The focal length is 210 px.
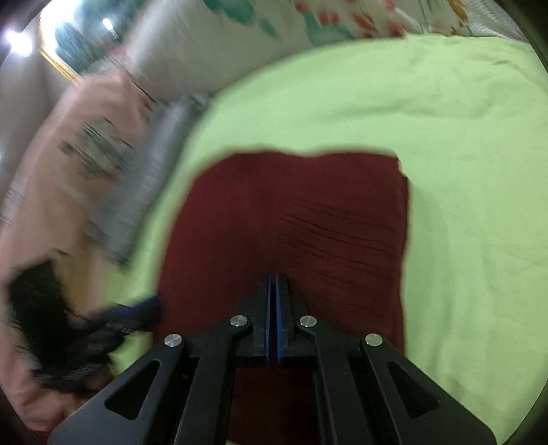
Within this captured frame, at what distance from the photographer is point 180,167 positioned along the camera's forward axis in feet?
1.423

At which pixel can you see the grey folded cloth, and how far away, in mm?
(153, 171), 432 mm

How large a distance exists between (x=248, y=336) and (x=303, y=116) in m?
0.269

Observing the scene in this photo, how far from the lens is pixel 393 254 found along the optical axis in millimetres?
103

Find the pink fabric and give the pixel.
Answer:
(68, 191)

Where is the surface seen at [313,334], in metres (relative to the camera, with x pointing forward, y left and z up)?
(0.069, -0.016, -0.041)

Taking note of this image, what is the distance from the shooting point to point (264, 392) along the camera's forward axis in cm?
8.6

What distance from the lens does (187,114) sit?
442 millimetres

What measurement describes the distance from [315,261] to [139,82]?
740 mm

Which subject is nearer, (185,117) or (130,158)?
(185,117)

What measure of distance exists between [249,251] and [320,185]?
63mm

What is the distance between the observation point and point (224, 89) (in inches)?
17.58

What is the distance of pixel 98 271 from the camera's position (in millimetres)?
457

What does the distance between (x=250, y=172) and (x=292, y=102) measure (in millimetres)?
185

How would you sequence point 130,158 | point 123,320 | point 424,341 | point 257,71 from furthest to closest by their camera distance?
point 130,158, point 257,71, point 123,320, point 424,341

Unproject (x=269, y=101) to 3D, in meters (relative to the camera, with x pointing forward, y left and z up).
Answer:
(0.317, 0.001, 0.208)

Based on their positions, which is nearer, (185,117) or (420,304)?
(420,304)

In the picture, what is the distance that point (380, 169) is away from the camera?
5.05 inches

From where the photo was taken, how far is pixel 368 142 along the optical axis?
190 mm
